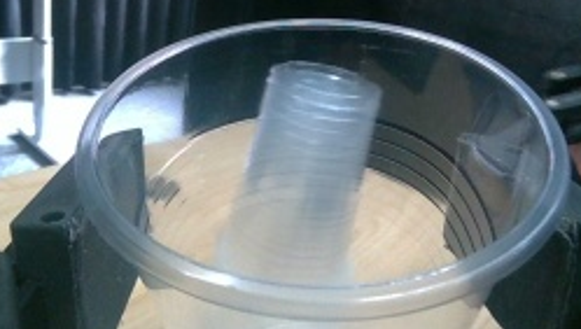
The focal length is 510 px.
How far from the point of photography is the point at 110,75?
2351mm

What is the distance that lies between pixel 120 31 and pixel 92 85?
0.927 ft

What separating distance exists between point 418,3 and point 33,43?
1.206 meters

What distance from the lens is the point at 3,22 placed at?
1.854m

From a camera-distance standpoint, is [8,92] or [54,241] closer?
[54,241]

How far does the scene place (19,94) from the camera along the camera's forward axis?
2.104m

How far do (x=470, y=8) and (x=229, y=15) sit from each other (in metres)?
0.644

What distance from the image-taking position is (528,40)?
1.191 meters

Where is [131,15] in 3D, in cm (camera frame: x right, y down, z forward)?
(-74.0, -69.6, 229.6)

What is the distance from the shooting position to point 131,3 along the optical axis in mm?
2269

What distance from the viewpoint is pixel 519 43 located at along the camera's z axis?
1203mm

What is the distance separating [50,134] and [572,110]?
1824mm

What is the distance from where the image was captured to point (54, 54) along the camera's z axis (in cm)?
210.6

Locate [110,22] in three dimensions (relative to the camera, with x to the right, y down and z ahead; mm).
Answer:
(-819, -648, 2237)

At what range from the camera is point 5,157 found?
163.9 cm

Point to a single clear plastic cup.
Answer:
[318, 257]
